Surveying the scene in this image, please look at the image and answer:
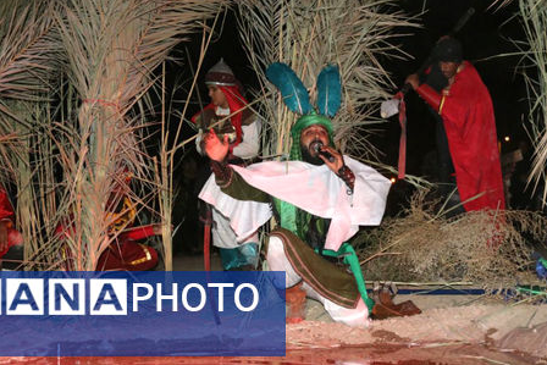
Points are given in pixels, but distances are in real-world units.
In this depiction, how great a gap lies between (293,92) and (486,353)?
6.37 feet

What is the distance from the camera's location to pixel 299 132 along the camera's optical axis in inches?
213

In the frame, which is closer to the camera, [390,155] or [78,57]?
[78,57]

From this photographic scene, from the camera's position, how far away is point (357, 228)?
5359 mm

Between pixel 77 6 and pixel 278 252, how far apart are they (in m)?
1.83

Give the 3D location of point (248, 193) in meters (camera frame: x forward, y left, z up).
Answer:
(5.33, 0.15, -0.07)

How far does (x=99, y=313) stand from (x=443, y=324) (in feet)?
6.74

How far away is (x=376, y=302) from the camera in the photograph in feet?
18.5

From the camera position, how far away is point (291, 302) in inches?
215

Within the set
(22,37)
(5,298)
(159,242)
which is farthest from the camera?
(159,242)

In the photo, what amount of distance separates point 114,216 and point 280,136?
126 centimetres

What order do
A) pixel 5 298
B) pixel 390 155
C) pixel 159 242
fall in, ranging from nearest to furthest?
pixel 5 298 < pixel 159 242 < pixel 390 155

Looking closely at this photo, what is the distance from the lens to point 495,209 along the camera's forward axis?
620cm

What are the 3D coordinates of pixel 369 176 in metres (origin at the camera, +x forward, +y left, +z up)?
(5.40, -0.60, 0.04)

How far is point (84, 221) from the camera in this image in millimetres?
4809

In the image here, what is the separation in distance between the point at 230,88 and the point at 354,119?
97 cm

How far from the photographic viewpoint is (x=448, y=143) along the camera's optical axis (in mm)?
6547

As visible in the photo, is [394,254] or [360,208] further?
[394,254]

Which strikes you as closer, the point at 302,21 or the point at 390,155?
the point at 302,21

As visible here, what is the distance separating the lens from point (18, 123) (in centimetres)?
576

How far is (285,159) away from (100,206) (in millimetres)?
1299

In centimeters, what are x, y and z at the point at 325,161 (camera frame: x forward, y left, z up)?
(526, -32, 13)

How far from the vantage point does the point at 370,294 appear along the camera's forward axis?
5769mm
